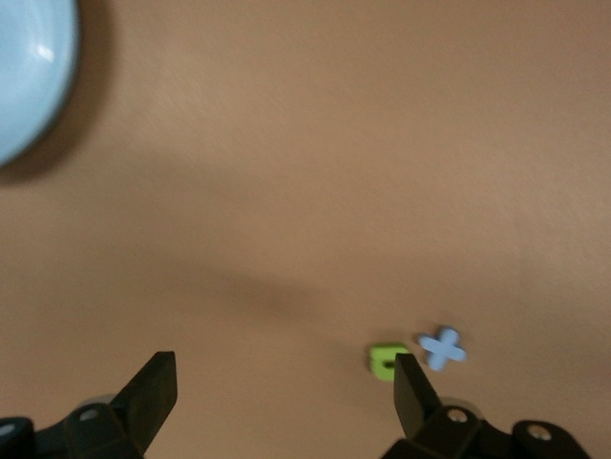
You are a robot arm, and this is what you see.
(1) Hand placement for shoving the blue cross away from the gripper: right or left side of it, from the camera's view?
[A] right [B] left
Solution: B
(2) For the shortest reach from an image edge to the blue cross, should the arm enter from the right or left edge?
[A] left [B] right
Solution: B
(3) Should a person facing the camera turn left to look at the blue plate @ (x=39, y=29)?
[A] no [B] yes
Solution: A
